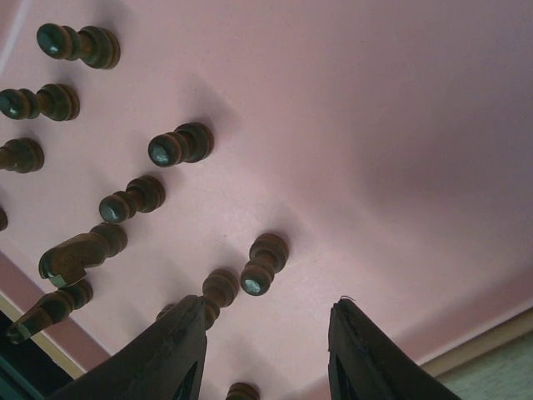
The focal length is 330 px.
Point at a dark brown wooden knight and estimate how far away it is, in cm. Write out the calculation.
Location: (63, 264)
Edges: (42, 276), (125, 233)
Apparent span = sqrt((125 - 42)^2 + (276 - 233)^2) = 93 px
True span: about 3.9 cm
Depth = focal length * true span / apparent span = 330 * 3.9 / 93 = 13.8 cm
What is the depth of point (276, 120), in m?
0.122
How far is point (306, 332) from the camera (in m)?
0.146
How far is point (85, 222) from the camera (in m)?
0.162
